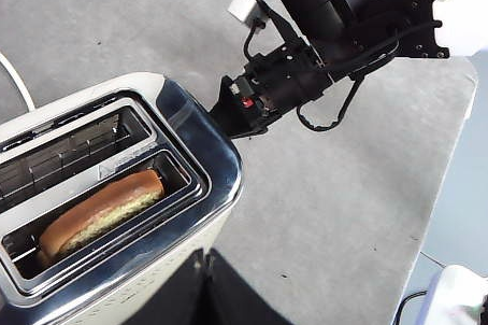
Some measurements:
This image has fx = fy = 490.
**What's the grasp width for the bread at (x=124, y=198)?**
2.9 centimeters

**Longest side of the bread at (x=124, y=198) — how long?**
10.1 centimeters

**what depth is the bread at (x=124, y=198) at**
37.1 centimeters

